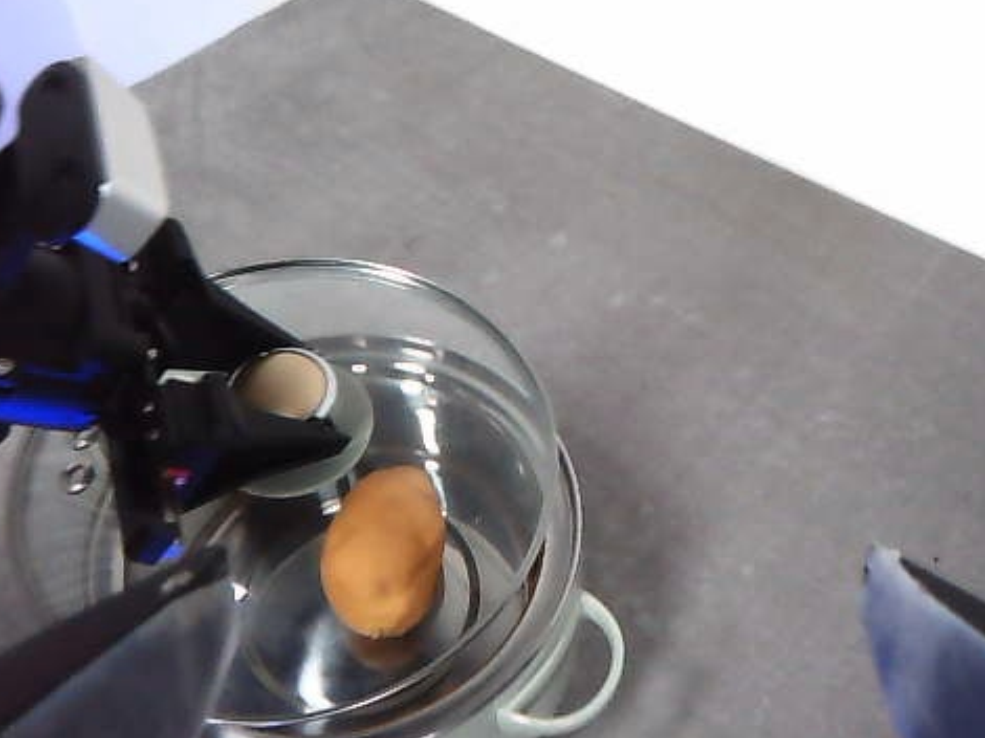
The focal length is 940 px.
Q: I'm aiming for the orange-brown potato: left or right from here? Reply in plain English.
A: Left, that's it.
Q: Checking alignment with the pot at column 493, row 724: does the arm go left or right? Reply in plain English.
A: Going by the photo, left.
Q: Need the vertical delta between the gripper's pointing axis and the pot in gripper coordinates. Reply in plain English.
A: A correction of 0.222 m down.
Q: Robot self-check: advance 0.4 m in gripper direction; still short of the pot?
A: no
Q: What distance separates the lid from the camera? Reply in plain English.
A: The lid sits about 0.514 m away.
Q: How far laterally do the gripper fingers have to travel to be aligned with the lid? Reply in plain English.
A: 0.052 m to the left, roughly.
Q: How far should I advance the hand so its fingertips are level with the orange-brown potato? Reply in plain English.
A: 0.305 m forward.
